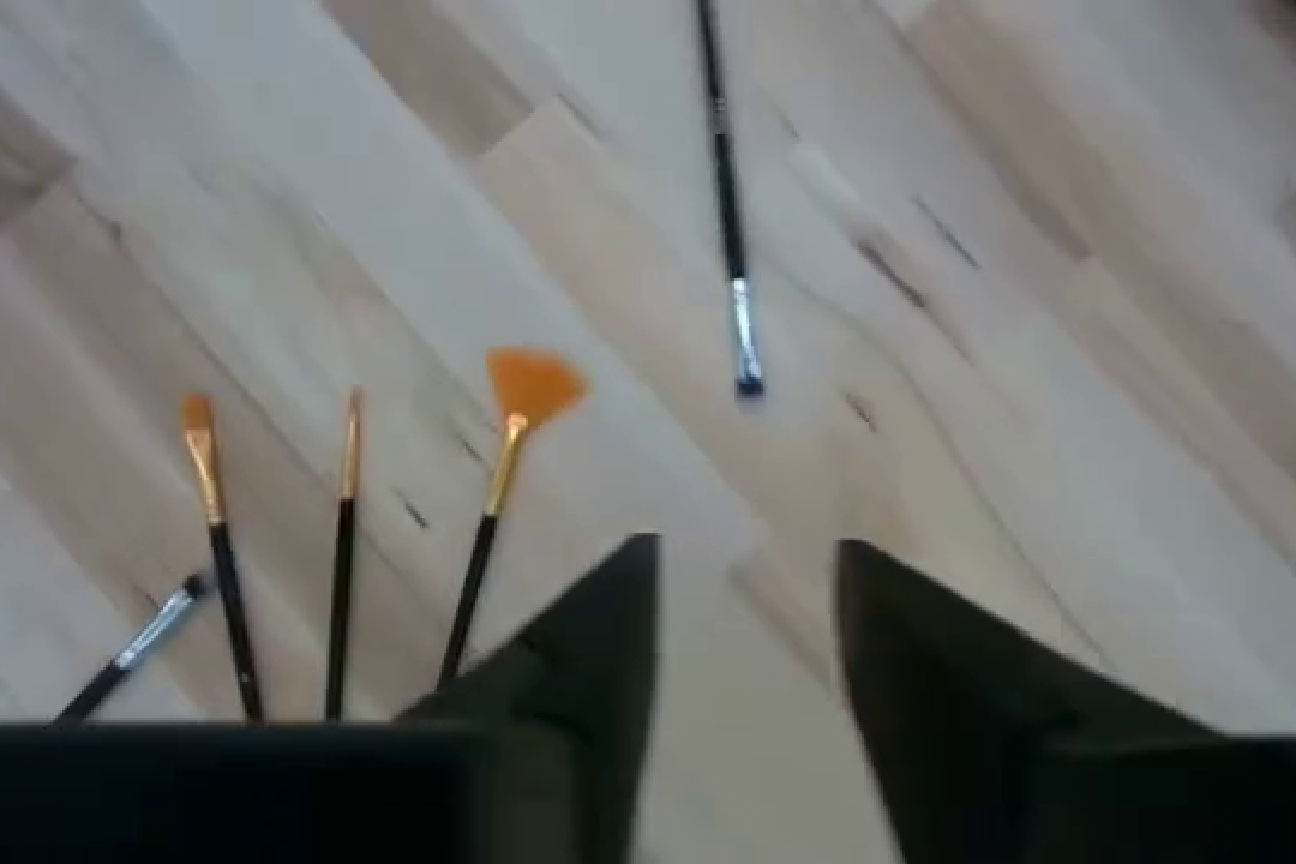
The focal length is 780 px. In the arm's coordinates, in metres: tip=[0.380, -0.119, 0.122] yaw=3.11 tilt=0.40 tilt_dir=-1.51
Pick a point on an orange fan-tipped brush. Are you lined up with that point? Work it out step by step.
Orange fan-tipped brush: at (500, 490)
Spot straight below the gripper: (729, 513)
Error right in the image ≈ -0.071 m
Error up in the image ≈ 0.007 m
Image right, in the arm's axes = (cos(yaw), sin(yaw)) = (cos(3.11), sin(3.11)) = (-1.000, 0.032)
Image up, in the arm's axes = (-sin(yaw), cos(yaw)) = (-0.032, -1.000)
Move = error right × image right + error up × image up = -0.071 × (-1.000, 0.032) + 0.007 × (-0.032, -1.000) = (0.071, -0.009) m
New position = tip + move = (0.380, -0.119) + (0.071, -0.009) = (0.451, -0.128) m
Length of the move = √(0.071² + (-0.009)²) = 0.072 m
Lined up (within 0.02 m)? 0.072 ≥ 0.02, so no
